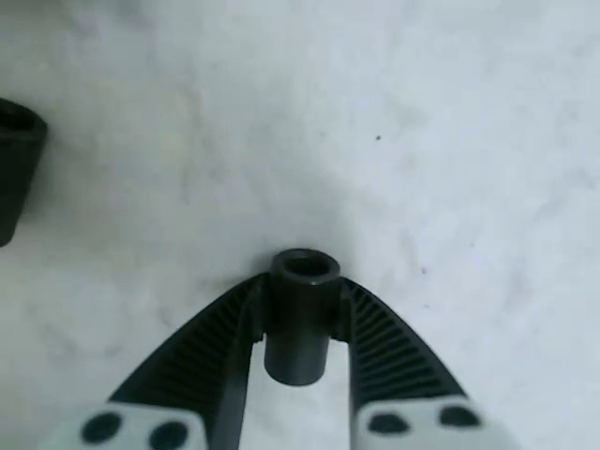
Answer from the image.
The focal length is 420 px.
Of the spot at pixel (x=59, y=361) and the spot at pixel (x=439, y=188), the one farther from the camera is the spot at pixel (x=59, y=361).
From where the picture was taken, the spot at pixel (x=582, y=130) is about ten centimetres away.
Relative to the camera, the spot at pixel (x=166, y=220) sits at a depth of eleven centimetres.
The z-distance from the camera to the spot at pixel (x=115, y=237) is eleven centimetres.
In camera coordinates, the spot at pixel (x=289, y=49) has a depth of nine centimetres.
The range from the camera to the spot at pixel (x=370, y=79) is nine centimetres.
